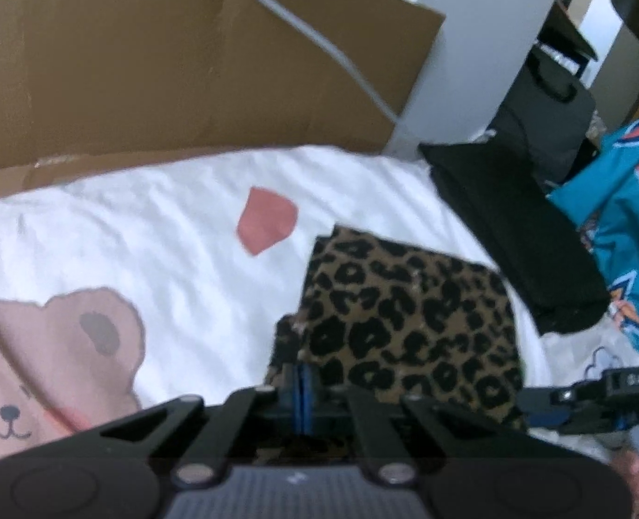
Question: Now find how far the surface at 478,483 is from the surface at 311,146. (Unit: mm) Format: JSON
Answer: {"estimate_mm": 374}

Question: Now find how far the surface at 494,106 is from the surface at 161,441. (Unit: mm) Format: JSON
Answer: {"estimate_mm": 573}

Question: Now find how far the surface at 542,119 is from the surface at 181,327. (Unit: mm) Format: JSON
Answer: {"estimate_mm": 859}

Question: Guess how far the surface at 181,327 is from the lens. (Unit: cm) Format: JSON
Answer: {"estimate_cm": 21.3}

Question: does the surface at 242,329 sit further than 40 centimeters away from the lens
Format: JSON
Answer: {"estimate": false}

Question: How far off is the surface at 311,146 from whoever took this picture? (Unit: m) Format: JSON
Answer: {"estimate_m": 0.381}

